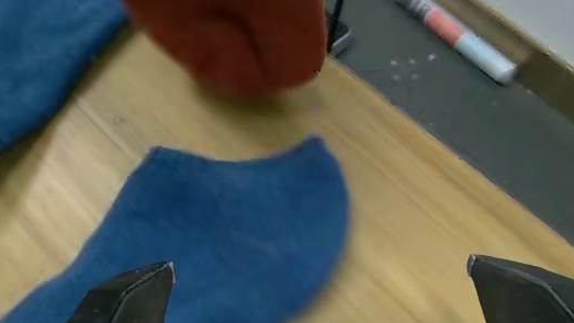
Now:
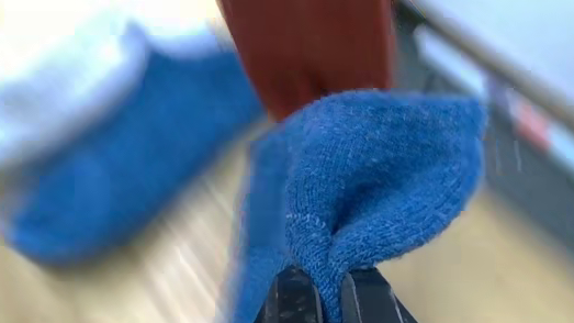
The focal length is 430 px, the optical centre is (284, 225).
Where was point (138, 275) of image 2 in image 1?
[24, 218]
